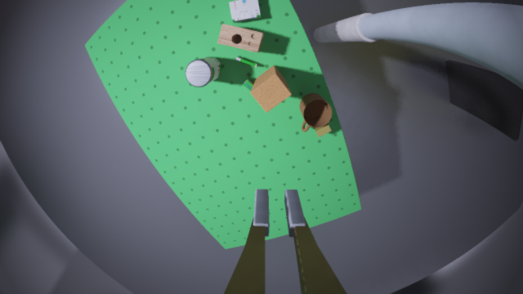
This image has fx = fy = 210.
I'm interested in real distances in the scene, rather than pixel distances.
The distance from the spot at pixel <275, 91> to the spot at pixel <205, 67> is 20 cm.
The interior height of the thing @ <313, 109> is 8 cm.
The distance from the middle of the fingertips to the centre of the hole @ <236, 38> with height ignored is 14 cm.
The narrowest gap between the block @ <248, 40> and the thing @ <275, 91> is 6 cm.
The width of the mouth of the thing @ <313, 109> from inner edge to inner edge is 8 cm.
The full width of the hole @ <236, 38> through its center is 3 cm.
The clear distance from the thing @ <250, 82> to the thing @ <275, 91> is 1 cm.
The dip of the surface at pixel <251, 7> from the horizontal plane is 0°.
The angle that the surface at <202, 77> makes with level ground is 0°.
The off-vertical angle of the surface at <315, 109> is 90°.
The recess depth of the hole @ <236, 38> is 4 cm.
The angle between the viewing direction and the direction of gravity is 28°.
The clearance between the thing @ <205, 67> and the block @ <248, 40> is 5 cm.
